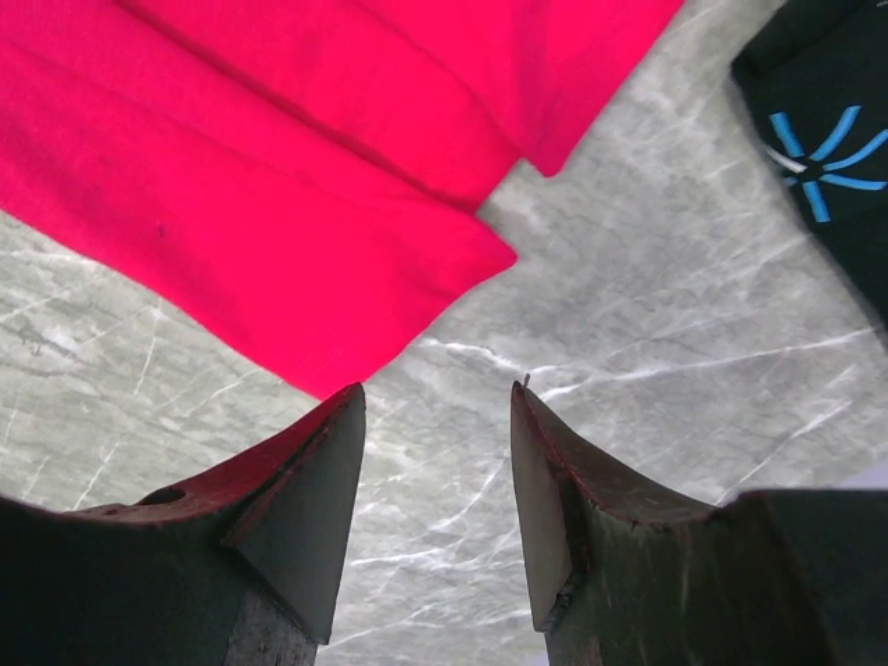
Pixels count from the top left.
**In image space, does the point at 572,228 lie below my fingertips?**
No.

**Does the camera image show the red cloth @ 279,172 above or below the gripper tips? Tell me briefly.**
In the camera image, the red cloth @ 279,172 is above the gripper tips.

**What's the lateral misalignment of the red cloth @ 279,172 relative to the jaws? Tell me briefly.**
It's 0.057 m to the left.

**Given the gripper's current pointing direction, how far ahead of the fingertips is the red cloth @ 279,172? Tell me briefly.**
About 0.083 m along the axis.

